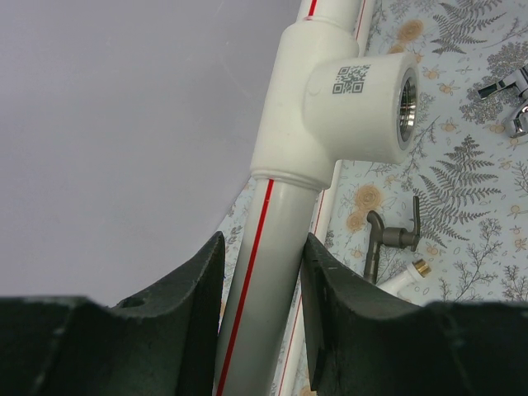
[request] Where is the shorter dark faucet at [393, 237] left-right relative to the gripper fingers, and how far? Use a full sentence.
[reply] The off-center distance of the shorter dark faucet at [393, 237] from the gripper centerline is 174 millimetres right.
